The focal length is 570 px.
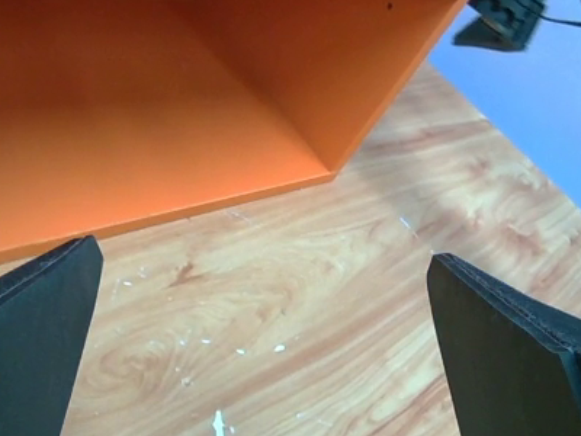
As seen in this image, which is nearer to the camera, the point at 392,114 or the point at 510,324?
the point at 510,324

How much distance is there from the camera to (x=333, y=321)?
37.4 cm

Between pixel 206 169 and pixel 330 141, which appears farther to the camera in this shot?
pixel 330 141

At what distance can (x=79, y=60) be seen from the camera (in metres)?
0.403

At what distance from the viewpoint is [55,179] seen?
12.85 inches

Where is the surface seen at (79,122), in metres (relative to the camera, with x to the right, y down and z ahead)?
(-0.139, -0.062, 0.364)

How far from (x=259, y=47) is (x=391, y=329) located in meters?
0.260

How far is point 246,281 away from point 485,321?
25.7cm

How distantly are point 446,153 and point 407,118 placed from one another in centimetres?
5.6

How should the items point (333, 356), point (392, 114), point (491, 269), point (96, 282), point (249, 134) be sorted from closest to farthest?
1. point (96, 282)
2. point (333, 356)
3. point (249, 134)
4. point (491, 269)
5. point (392, 114)

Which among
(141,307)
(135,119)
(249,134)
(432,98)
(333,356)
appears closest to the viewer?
(141,307)

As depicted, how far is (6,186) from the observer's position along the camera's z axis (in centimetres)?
30.7

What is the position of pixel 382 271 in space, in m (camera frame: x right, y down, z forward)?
(0.069, 0.039, 0.430)

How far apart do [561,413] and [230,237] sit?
1.002ft

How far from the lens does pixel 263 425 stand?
0.996 ft

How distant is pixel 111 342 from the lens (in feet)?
0.957

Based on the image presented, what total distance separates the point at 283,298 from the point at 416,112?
34.4 cm

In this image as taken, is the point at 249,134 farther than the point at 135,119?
Yes

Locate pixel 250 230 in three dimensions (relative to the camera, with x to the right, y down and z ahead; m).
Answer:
(-0.028, 0.008, 0.393)

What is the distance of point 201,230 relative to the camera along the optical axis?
37.1 cm

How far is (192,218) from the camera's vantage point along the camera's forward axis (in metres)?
0.374

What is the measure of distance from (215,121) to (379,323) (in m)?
0.191

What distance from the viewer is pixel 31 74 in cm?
37.1
